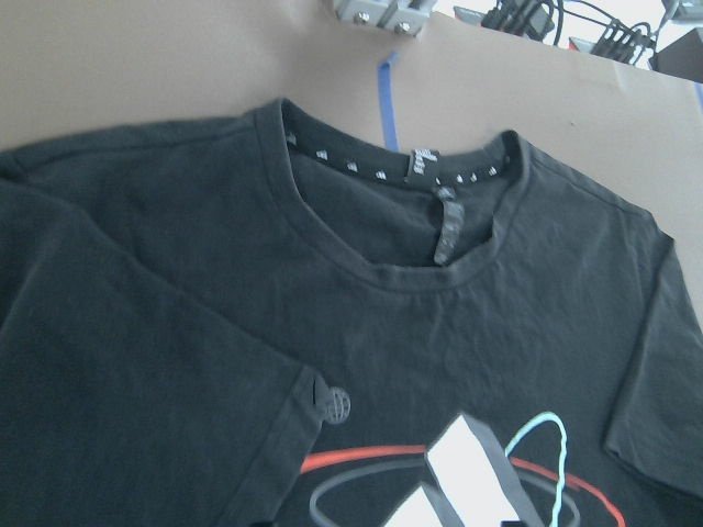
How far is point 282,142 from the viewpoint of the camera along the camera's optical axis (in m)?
0.286

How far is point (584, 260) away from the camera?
388mm

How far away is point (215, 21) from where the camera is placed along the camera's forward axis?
30.6 cm

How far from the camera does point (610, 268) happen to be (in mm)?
398

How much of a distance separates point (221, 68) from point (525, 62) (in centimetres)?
26.1

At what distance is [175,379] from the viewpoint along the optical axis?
0.793 ft

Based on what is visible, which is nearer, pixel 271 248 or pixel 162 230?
pixel 162 230

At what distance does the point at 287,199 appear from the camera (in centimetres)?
28.6

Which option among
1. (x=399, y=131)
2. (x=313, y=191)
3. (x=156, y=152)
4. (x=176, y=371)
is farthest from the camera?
(x=399, y=131)

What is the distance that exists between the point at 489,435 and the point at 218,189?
21.6 centimetres

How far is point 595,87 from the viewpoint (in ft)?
1.519

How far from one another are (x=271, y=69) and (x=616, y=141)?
1.046 feet

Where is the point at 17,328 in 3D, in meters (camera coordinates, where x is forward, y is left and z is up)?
(0.222, 0.146, -0.027)

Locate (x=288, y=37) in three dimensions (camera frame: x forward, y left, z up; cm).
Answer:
(32.6, 4.1, 14.6)

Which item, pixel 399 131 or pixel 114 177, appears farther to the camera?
pixel 399 131

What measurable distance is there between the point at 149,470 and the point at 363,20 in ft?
0.979

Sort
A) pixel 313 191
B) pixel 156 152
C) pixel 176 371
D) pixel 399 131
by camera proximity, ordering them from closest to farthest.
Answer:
pixel 176 371 → pixel 156 152 → pixel 313 191 → pixel 399 131

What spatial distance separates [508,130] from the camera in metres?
0.380

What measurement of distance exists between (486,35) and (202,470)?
376mm

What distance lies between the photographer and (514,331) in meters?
0.341

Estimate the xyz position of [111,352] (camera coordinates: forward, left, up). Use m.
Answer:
(0.234, 0.110, -0.040)

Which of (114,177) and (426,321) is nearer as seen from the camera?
(114,177)
